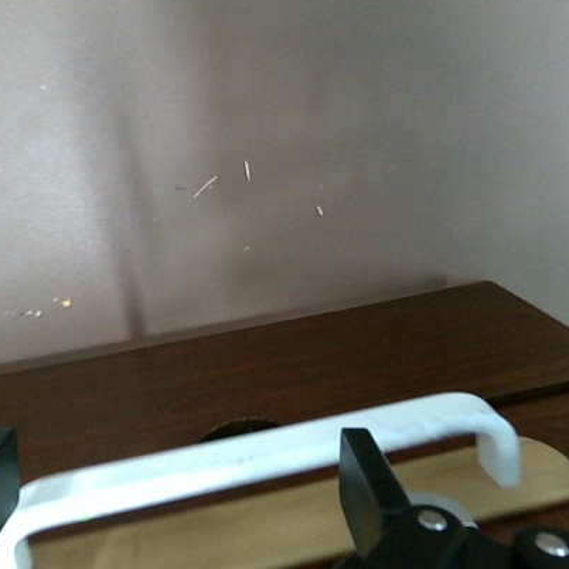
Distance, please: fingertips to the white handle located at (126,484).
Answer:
2.0 centimeters
